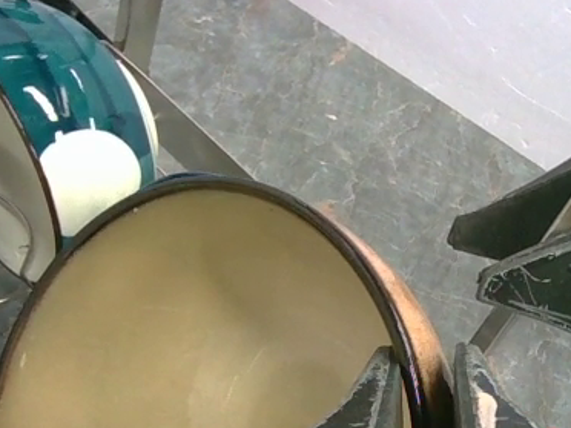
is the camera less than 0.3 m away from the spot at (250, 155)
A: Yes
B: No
B

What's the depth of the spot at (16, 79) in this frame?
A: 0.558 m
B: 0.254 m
B

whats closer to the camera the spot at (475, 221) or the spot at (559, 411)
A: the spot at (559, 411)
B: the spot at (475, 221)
B

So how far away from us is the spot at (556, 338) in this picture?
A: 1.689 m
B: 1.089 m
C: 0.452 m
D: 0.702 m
C

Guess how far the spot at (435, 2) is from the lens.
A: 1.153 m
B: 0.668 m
B

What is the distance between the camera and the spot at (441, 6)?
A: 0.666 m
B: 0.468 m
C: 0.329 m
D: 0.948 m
A

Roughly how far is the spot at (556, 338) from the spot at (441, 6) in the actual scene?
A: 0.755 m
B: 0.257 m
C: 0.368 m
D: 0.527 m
C

